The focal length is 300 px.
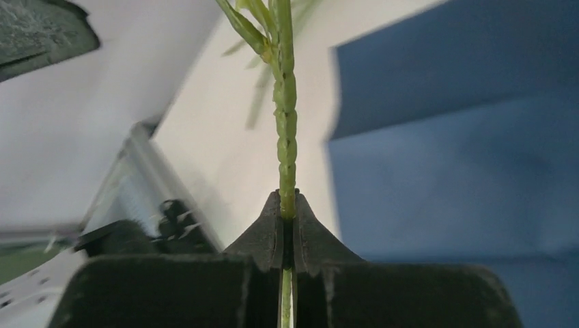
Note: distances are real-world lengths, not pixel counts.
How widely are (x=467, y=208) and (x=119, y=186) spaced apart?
1.930ft

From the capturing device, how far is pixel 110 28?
451 mm

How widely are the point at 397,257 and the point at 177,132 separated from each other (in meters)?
0.401

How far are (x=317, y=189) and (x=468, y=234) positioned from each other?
0.518 ft

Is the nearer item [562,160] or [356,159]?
[562,160]

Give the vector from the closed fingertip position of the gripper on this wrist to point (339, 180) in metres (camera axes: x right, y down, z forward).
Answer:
(0.054, 0.002, 0.183)

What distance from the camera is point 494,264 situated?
245 millimetres

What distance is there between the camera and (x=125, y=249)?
32.5 cm

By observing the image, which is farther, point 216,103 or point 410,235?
point 216,103

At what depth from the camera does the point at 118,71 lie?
499mm

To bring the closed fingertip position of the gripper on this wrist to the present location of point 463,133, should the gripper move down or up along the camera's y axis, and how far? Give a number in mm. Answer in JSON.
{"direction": "up", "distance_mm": 45}

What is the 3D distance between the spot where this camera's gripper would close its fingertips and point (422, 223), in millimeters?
184

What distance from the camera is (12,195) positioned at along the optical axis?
0.514m

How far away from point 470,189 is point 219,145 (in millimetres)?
332

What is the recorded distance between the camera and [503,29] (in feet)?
0.874

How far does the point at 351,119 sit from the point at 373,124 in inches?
1.05

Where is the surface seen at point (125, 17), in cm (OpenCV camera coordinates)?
(-26.0, -22.8, 45.4)

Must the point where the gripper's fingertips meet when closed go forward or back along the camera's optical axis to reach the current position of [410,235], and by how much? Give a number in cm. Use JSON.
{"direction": "forward", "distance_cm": 13.4}

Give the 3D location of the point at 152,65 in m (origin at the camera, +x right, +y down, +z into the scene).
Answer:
(-0.253, -0.178, 0.530)

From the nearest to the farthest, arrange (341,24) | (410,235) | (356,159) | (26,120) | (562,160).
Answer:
(562,160) < (410,235) < (356,159) < (341,24) < (26,120)

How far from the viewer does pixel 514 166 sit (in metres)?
0.245

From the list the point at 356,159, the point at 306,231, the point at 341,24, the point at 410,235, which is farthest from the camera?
the point at 341,24

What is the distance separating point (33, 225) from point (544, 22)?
0.837 metres

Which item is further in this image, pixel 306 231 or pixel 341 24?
pixel 341 24

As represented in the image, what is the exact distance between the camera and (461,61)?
0.924 ft

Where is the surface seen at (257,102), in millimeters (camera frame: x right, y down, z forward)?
(-49, -88, 417)

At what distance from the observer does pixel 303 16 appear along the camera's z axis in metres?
0.395
